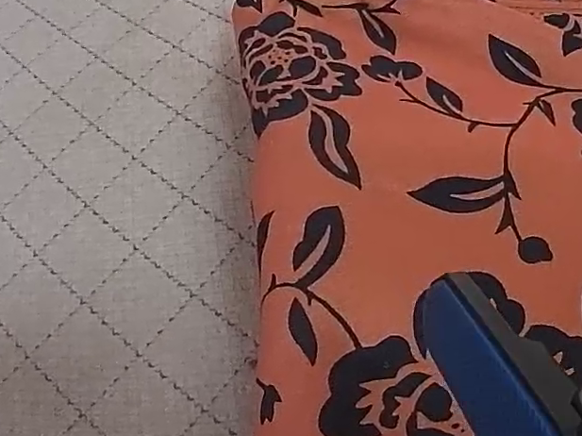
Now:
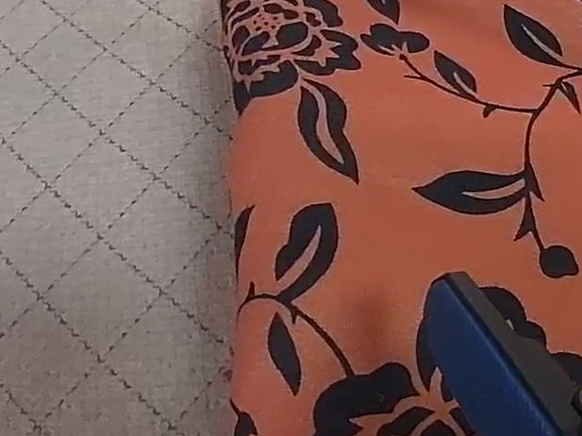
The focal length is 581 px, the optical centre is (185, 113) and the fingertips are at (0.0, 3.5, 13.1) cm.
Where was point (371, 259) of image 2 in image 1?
[374, 250]
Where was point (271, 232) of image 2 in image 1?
[288, 232]
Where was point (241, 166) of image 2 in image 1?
[260, 180]
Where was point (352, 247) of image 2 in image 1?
[357, 241]
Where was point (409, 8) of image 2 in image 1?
[405, 40]
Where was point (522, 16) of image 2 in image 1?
[504, 44]
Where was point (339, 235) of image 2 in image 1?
[345, 231]
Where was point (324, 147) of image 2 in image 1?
[332, 160]
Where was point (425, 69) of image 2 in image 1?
[418, 93]
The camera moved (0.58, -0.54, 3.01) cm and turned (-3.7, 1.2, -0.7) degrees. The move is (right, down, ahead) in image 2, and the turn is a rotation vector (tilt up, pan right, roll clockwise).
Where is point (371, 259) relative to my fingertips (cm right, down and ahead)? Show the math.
Match in image 1: (374, 250)
Lens distortion: large, but it has little effect on this depth
With the camera's turn undone = (374, 250) rotated by (3.7, -1.2, 0.7) degrees = (357, 212)
Disparity in y = 212 - 259 = -47 px
Pixels from centre = 212 - 113 = 99 px
Depth = (focal length × move down - pixels from centre × move ahead) / disparity = (581 × (-0.54) - 99 × 3.01) / (-47) = (-313.74 - 297.99) / (-47) = -611.73 / (-47) = 13.0 cm
Right of the camera ≈ 4.4 cm
Down from the camera ≈ 3.5 cm
From the fingertips = (right, down, depth) - fingertips = (4.4, 3.5, 13.0) - (0.0, 3.5, 13.1) = (4.4, 0.0, -0.1) cm
Between the fingers? maybe
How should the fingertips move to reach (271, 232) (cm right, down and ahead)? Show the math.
Match in image 1: (288, 232)
Lens distortion: small
With the camera's turn undone = (288, 232) rotated by (3.7, -1.2, 0.7) degrees = (273, 194)
Disparity in y = 194 - 232 = -38 px
Pixels from centre = 194 - 113 = 81 px
Depth = (focal length × move down - pixels from centre × move ahead) / disparity = (581 × (-0.54) - 81 × 3.01) / (-38) = (-313.74 - 243.81) / (-38) = -557.55 / (-38) = 14.7 cm
Right of the camera = (x - centre x) × depth / focal length = (271 - 185) × 14.7 / 581 = 2.2 cm
Down from the camera = (y - centre y) × depth / focal length = (232 - 113) × 14.7 / 581 = 3.0 cm
From the fingertips = (right, down, depth) - fingertips = (2.2, 3.0, 14.7) - (0.0, 3.5, 13.1) = (2.2, -0.5, 1.6) cm
Between the fingers? no
